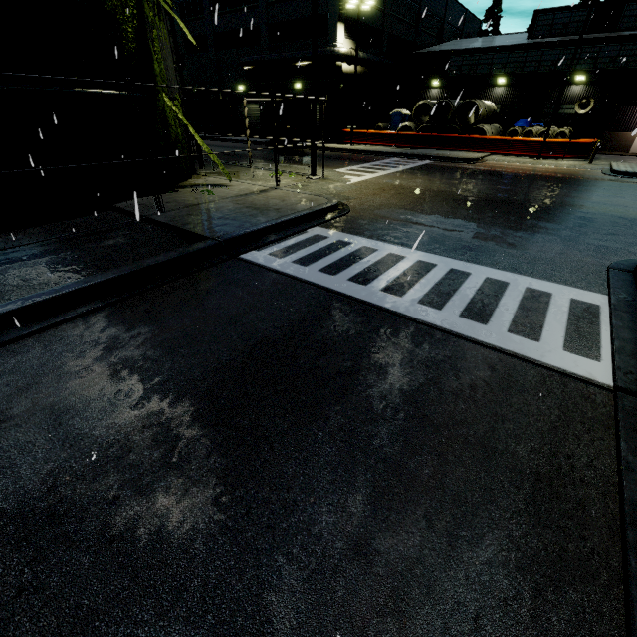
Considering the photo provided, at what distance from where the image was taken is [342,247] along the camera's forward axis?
7594 millimetres

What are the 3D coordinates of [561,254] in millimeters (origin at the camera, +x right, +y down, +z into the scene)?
(5677, -1498, 7430)

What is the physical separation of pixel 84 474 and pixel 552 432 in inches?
175

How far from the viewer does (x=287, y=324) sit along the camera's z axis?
15.7 feet

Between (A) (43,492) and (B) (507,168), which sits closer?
(A) (43,492)

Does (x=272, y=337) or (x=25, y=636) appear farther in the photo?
(x=272, y=337)

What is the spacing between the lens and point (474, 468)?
2881 mm

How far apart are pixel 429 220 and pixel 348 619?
9599 mm

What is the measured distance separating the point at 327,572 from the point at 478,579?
1033mm

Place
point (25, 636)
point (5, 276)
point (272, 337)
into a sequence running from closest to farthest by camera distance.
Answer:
point (25, 636)
point (272, 337)
point (5, 276)

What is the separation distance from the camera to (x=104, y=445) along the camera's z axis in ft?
9.91

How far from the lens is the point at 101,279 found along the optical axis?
532cm

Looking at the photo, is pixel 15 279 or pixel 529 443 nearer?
pixel 529 443

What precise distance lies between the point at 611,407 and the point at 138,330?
5.98 meters

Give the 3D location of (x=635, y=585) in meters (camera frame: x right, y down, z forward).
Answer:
(2.11, 1.78, 2.12)

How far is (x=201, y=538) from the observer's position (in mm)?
2371

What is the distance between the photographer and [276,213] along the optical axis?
905cm

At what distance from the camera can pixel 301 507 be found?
2.57 meters

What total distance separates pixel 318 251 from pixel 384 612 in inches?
250

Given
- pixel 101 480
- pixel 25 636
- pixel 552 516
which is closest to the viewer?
pixel 25 636

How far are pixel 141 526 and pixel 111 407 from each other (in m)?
1.44

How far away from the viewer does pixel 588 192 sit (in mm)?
13641

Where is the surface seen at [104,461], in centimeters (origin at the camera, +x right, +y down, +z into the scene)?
(-194, 129, 288)
